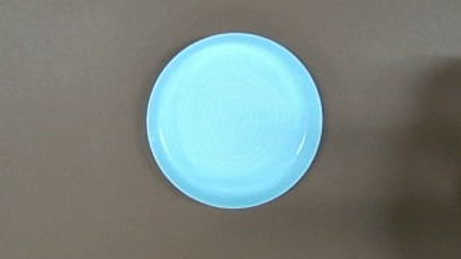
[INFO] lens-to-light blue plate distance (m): 0.570
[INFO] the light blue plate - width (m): 0.186
